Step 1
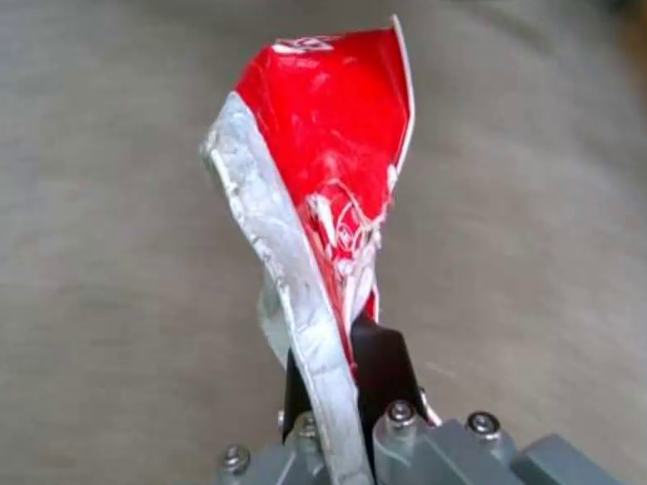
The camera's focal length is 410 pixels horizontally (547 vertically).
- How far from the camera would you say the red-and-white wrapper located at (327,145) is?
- The red-and-white wrapper located at (327,145) sits about 4.8in away.
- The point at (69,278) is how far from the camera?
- Its depth is about 8.0in.
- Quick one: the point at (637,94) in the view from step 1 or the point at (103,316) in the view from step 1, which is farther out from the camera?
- Looks like the point at (637,94) in the view from step 1.
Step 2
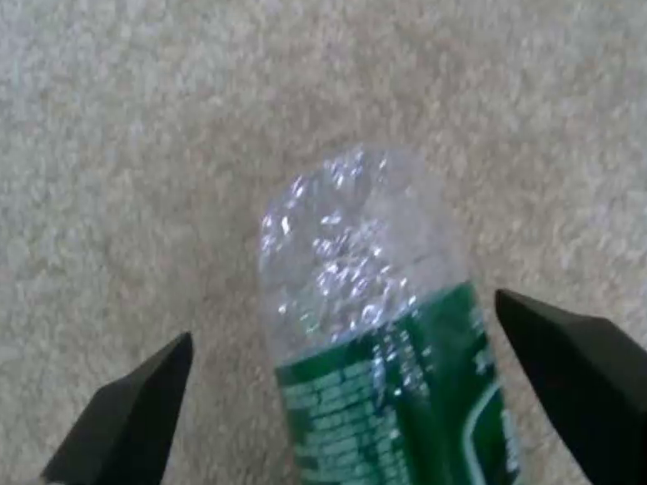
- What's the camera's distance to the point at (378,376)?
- Approximately 3.3in.
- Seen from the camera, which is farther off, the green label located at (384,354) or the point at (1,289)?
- The point at (1,289), it's more distant.
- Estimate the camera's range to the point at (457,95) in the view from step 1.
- Around 17.2in.
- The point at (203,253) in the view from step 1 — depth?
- About 9.5in.
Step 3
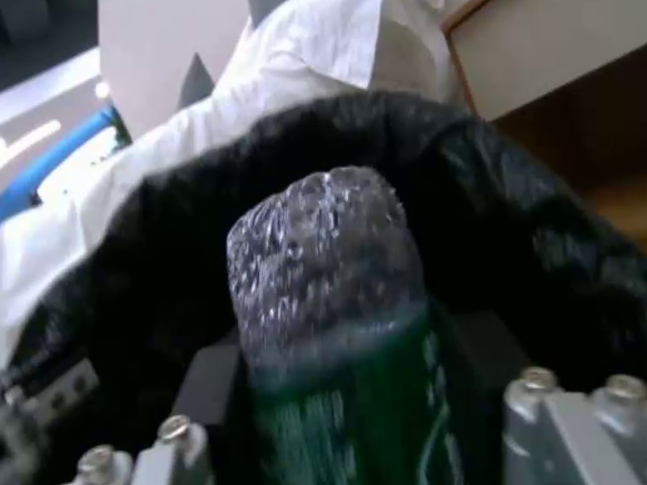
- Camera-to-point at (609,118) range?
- It's about 33.5in away.
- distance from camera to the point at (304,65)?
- Around 25.8in.
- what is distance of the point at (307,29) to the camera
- I'd say 25.6in.
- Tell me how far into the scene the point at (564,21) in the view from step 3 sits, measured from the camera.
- Around 23.6in.
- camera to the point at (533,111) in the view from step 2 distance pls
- Roughly 6.8in.
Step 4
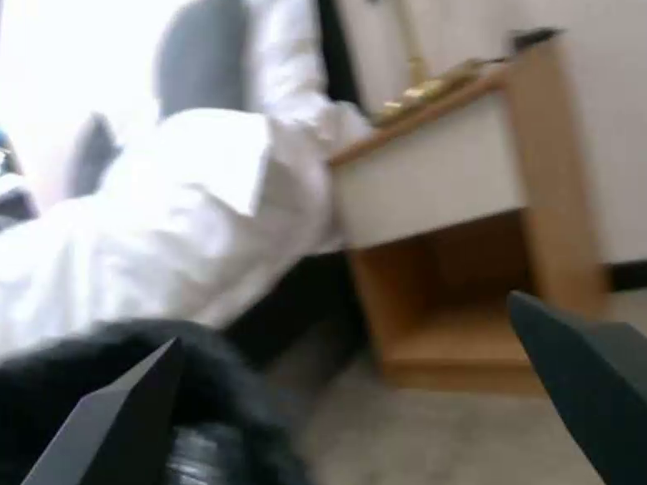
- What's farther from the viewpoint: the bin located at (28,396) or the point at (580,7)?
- It would be the point at (580,7).
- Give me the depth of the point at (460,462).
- Around 26.5in.
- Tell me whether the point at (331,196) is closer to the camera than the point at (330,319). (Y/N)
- Y
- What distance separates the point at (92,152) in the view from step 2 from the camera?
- It's roughly 6.3in from the lens.
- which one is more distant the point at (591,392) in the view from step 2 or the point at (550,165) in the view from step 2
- The point at (550,165) in the view from step 2, it's more distant.
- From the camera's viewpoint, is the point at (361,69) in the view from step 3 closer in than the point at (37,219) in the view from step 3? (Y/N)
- N
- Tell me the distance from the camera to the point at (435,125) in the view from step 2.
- Roughly 6.7in from the viewpoint.
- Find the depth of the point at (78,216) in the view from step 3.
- About 19.1in.
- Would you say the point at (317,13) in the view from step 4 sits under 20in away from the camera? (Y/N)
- N
